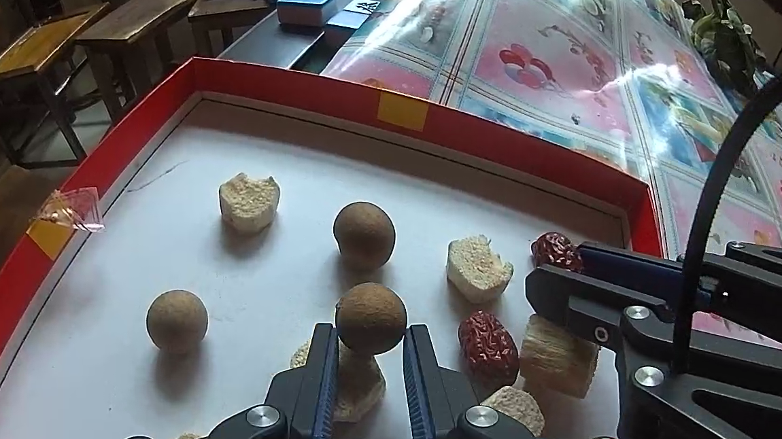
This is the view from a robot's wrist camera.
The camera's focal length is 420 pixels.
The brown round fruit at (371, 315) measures 2.1 cm across.
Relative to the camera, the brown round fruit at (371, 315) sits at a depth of 11.8 cm.
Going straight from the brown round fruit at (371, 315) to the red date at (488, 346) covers 4.9 cm.
